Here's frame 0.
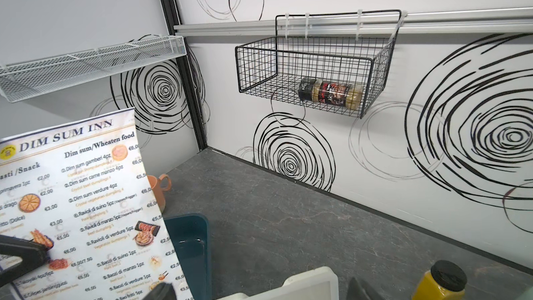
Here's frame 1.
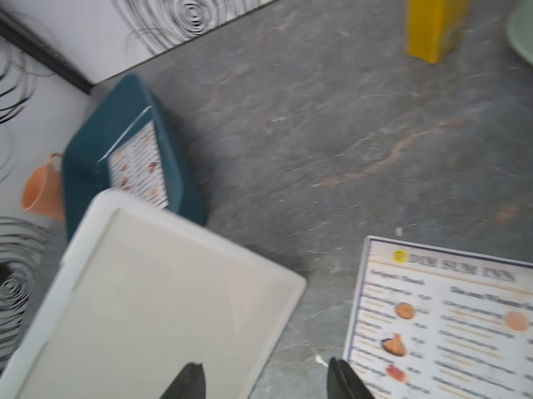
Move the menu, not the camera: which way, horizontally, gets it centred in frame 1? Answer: left
